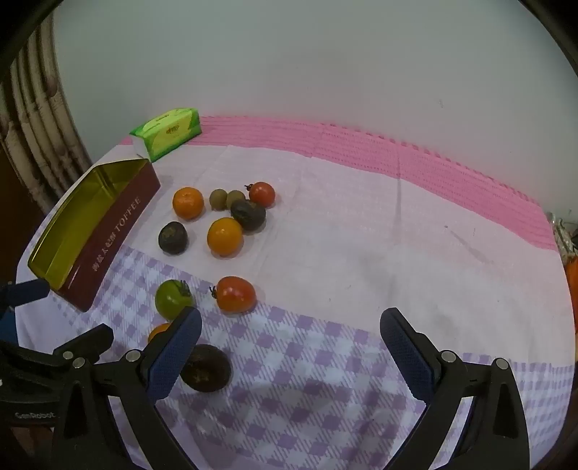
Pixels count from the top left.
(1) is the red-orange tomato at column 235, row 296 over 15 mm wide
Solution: yes
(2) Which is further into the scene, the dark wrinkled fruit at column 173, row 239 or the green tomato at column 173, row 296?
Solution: the dark wrinkled fruit
